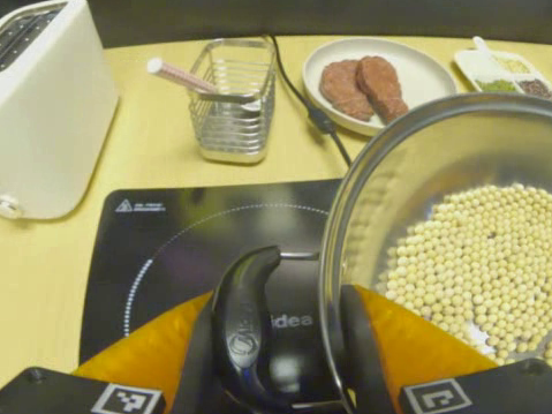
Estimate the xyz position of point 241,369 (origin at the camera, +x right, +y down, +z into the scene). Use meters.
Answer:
(-0.012, 0.065, 0.116)

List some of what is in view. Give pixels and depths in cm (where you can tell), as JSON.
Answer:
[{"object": "black induction cooktop", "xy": [184, 242]}, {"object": "wire basket", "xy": [233, 98]}, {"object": "shiny steel pot", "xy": [519, 173], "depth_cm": 22.7}, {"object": "white toaster", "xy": [23, 104], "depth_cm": 21.6}]

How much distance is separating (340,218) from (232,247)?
0.414 ft

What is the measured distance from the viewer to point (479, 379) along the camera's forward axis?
0.244 ft

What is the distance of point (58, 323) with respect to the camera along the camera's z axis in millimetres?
254

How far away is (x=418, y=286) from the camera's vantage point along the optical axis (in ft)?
0.660

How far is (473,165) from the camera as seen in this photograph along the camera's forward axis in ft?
0.741

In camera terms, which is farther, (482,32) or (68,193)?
(482,32)

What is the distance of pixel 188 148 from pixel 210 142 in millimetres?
49

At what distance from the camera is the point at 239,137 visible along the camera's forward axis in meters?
0.320

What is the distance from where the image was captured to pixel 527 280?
0.637 feet

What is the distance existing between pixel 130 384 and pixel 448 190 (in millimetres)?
221

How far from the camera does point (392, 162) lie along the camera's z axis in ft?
0.622

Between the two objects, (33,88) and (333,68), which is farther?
(333,68)

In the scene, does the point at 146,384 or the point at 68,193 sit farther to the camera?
the point at 68,193

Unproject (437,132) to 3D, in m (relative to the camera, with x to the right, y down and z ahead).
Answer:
(0.096, -0.047, 0.199)

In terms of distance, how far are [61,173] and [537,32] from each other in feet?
2.445

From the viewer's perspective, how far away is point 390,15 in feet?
1.498
